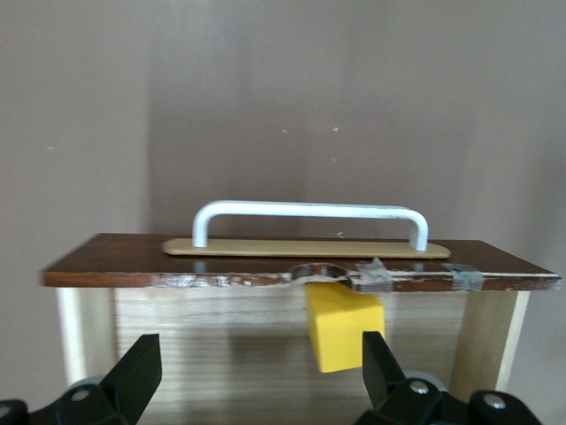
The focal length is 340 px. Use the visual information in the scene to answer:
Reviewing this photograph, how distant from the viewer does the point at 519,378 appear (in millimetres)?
483

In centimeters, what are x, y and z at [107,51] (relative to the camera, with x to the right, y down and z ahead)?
(-16.6, -15.2, 31.7)

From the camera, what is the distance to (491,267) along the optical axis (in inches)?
8.92

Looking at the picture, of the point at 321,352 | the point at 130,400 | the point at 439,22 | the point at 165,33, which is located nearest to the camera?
the point at 130,400

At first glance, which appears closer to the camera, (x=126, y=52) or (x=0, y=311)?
(x=126, y=52)

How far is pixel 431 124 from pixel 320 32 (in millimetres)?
154

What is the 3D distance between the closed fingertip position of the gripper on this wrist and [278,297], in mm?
109

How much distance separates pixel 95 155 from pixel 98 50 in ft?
0.321

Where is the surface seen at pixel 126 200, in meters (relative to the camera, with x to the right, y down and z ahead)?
(-0.166, -0.014, 0.356)

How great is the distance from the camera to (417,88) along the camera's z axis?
36.1 centimetres

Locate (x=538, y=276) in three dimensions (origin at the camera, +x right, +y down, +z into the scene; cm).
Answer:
(16.3, 4.0, 21.8)

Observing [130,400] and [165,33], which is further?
[165,33]

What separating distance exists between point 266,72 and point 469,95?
0.724 ft

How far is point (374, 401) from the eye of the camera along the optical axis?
0.427 feet

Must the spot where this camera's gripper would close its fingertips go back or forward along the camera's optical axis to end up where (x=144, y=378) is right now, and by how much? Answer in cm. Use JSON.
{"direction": "back", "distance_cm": 3.2}

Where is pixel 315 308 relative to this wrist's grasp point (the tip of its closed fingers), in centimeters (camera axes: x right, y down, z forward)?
(3.1, 0.4, 6.6)

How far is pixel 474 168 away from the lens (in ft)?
1.293

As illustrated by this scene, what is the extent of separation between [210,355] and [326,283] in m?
0.115

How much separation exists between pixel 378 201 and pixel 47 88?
1.165 ft

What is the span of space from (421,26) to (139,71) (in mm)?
283

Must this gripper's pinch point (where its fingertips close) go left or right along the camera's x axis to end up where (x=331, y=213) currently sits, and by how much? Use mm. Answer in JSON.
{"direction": "right", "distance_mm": 42}

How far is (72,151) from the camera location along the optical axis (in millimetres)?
338

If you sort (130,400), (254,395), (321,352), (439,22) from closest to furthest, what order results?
(130,400), (321,352), (254,395), (439,22)

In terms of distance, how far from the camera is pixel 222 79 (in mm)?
336

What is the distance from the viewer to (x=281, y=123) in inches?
13.95

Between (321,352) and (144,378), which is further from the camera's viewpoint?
(321,352)

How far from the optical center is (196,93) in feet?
1.105
